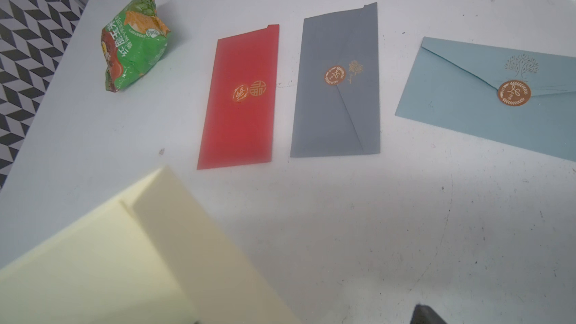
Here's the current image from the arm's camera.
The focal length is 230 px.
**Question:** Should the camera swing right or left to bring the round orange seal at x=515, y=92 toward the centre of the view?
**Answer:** right

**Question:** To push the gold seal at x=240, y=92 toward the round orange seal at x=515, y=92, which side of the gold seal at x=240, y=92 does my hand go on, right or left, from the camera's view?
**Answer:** left

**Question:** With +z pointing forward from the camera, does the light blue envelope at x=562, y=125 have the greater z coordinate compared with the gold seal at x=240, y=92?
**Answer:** no

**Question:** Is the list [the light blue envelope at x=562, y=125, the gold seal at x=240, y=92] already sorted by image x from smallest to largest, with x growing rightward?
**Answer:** no

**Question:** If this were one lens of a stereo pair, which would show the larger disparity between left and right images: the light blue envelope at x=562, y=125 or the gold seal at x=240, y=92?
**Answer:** the light blue envelope

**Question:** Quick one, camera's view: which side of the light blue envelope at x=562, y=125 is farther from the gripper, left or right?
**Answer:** right

